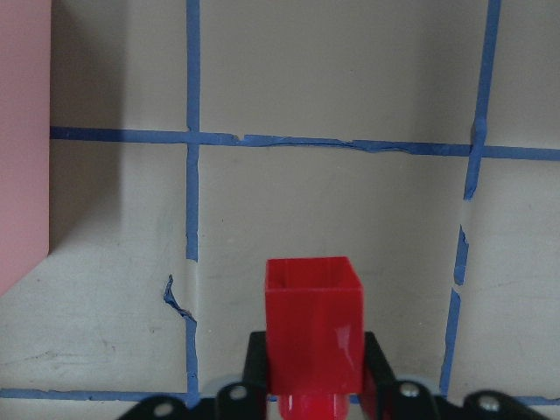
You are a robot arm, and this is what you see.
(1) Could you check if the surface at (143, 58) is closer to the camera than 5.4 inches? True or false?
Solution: false
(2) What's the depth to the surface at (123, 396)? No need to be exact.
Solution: about 15 inches
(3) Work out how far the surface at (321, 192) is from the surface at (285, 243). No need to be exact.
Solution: about 2 inches
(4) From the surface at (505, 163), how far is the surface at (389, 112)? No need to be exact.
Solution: about 4 inches
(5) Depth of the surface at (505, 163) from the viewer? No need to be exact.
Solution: about 14 inches
